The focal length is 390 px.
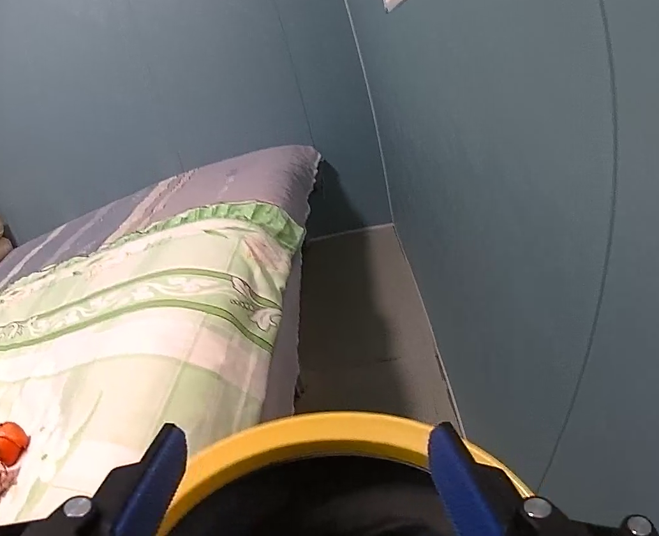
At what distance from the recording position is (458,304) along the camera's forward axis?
731mm

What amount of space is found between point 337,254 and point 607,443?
4.754 feet

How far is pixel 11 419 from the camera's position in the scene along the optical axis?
14.33 inches

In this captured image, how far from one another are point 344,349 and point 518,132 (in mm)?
896

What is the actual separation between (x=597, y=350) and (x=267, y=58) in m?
1.573

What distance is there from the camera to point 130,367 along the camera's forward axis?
371 mm

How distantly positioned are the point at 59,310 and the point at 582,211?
775mm

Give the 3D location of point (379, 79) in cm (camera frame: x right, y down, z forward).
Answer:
(16.2, -60.1, 113.5)

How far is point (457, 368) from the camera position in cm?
81.4

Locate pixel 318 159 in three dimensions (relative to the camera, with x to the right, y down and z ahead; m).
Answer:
(-0.043, -0.441, 1.555)

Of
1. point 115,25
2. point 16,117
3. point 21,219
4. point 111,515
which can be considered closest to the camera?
point 111,515

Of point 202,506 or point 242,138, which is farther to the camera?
point 242,138

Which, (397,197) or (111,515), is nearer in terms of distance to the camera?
(111,515)

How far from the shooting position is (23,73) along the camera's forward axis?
133.1 centimetres

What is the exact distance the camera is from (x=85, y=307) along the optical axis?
1.831 feet

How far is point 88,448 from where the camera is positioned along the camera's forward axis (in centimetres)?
27.8

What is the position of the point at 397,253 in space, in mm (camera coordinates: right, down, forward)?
(271, -63, 1549)

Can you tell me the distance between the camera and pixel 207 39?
1379 mm

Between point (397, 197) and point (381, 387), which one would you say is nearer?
point (381, 387)

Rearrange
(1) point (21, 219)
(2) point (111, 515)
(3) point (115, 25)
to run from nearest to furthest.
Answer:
(2) point (111, 515)
(3) point (115, 25)
(1) point (21, 219)

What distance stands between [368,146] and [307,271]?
595 millimetres

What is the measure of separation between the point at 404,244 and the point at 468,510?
1.456 meters

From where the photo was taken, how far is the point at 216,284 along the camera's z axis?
52.9 cm
